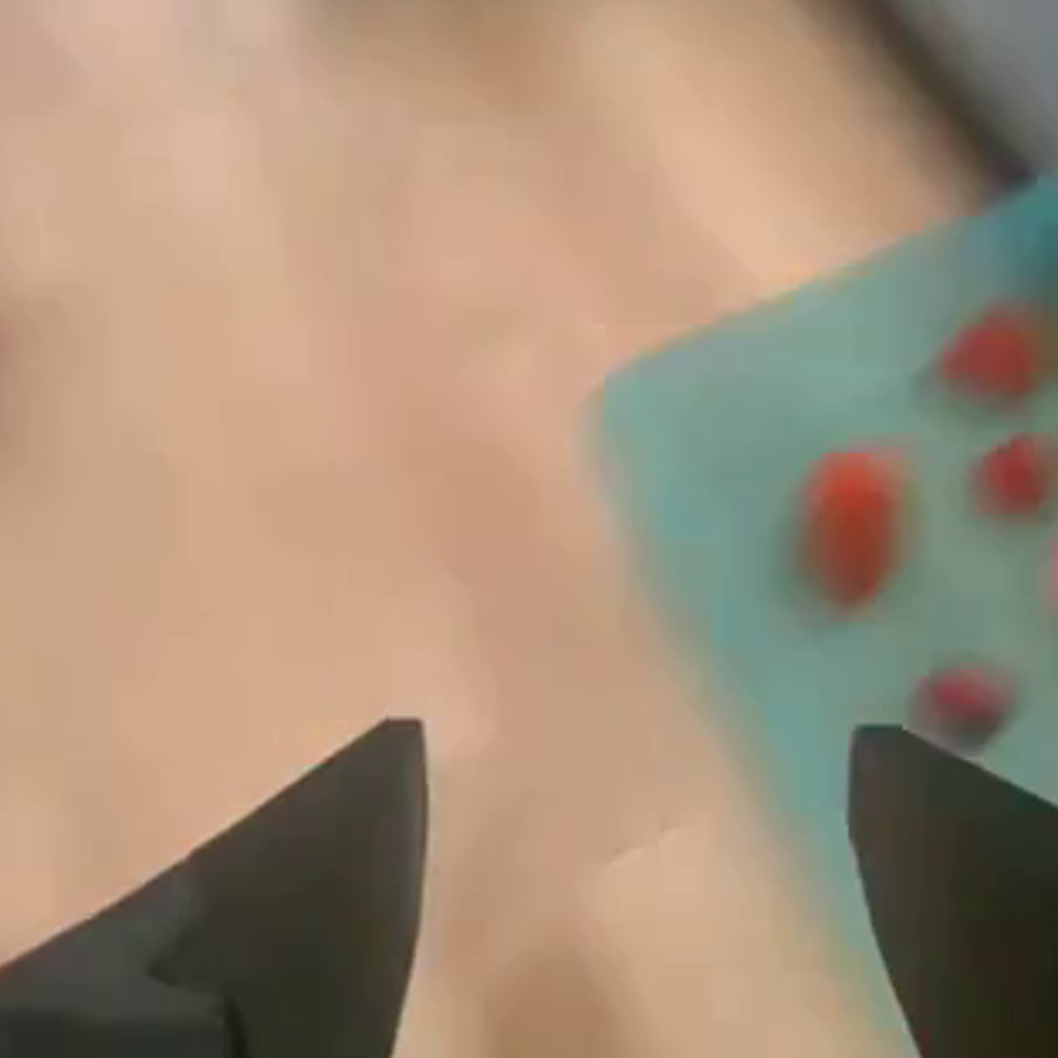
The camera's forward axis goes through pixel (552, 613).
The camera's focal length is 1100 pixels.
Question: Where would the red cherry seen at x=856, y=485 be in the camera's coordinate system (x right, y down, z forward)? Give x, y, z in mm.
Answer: (89, -34, 316)

